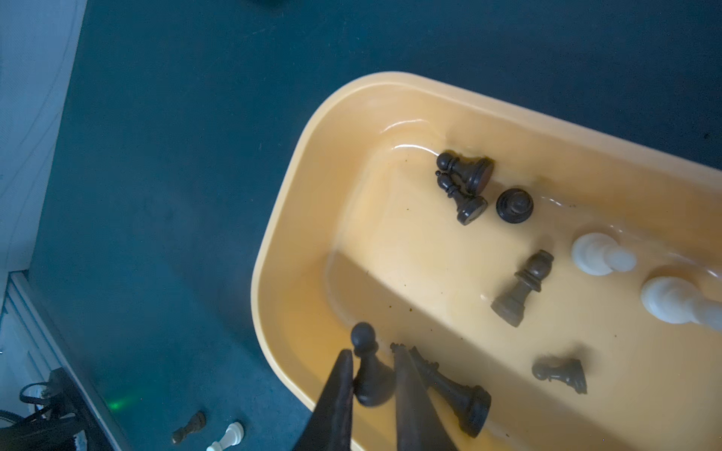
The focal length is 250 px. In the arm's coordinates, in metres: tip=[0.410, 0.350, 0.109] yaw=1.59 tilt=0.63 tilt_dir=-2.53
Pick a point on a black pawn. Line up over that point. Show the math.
Black pawn: pixel (369, 374)
Where the gripper would land: (366, 366)
Offset right in the image ~ 0.005 m
Offset up in the image ~ 0.002 m
Image right, in the arm's axes = (cos(yaw), sin(yaw)) = (cos(1.59), sin(1.59)) = (-0.019, 1.000)
Image up, in the arm's axes = (-sin(yaw), cos(yaw)) = (-1.000, -0.019)
Move = offset right * image right + offset up * image up = 0.005 * (-0.019, 1.000) + 0.002 * (-1.000, -0.019) = (-0.002, 0.005) m
Target = tip + move = (0.410, 0.350) + (-0.002, 0.005) = (0.408, 0.355) m
Distance to move = sqrt((-0.002)**2 + 0.005**2) = 0.005 m
Lined up to begin with (within 0.02 m)? 0.005 < 0.02, so yes
